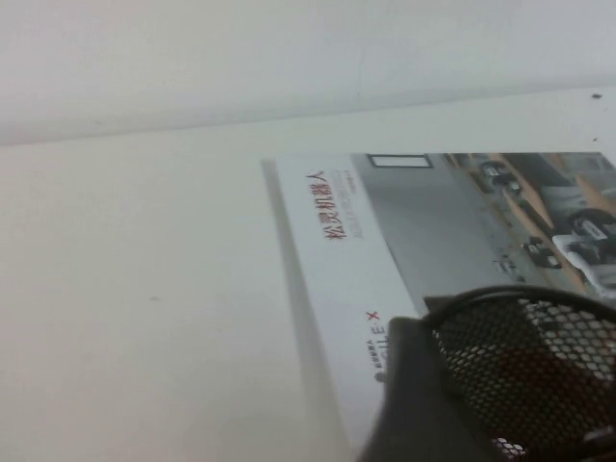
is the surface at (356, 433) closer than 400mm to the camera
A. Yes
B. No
A. Yes
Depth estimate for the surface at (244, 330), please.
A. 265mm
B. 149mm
A. 265mm
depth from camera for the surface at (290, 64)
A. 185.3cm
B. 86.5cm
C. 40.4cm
C. 40.4cm
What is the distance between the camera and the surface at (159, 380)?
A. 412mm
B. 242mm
B. 242mm
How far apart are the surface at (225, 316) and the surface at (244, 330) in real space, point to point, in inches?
0.5in
